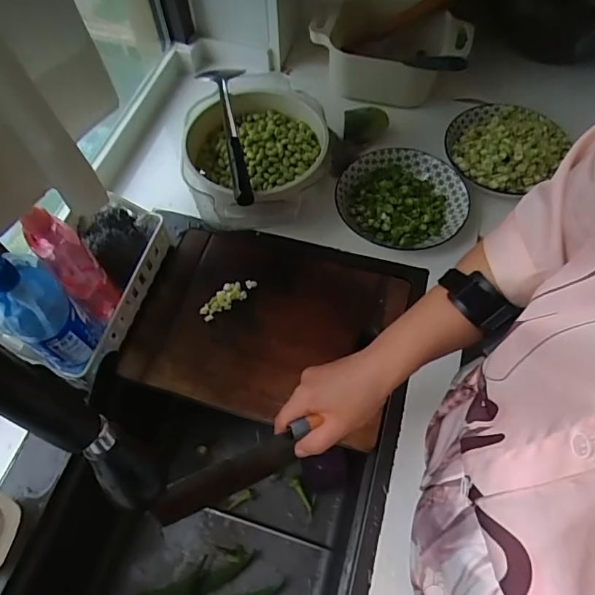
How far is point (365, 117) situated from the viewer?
2.632 feet

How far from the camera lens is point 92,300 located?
0.630 meters

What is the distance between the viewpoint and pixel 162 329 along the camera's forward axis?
2.174 ft

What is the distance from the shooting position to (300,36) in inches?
33.39

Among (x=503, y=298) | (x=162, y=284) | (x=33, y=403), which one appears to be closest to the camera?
(x=33, y=403)

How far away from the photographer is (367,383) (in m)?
0.440

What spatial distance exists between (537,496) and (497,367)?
0.259 feet

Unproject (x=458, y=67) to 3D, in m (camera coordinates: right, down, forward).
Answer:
(0.256, -0.366, 0.738)

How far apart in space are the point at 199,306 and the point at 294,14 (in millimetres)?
538

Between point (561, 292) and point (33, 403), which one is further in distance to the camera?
point (561, 292)

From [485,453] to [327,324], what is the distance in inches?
14.67

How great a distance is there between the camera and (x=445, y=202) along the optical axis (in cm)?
75.0

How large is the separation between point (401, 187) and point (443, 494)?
0.482m

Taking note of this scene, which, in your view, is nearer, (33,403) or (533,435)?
(33,403)

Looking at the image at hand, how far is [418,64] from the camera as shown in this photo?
2.612 ft

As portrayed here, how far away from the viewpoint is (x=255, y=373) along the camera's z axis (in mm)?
626

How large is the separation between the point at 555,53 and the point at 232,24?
2.023 feet

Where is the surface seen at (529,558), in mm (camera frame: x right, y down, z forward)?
(132, 149, 264)

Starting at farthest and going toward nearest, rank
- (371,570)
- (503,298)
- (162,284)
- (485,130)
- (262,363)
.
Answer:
(485,130)
(162,284)
(262,363)
(371,570)
(503,298)

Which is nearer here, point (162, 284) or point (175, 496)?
point (175, 496)

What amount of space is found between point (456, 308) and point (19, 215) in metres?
0.468

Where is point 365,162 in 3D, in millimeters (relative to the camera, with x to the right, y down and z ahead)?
(113, -224, 767)

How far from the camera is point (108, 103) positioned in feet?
1.874
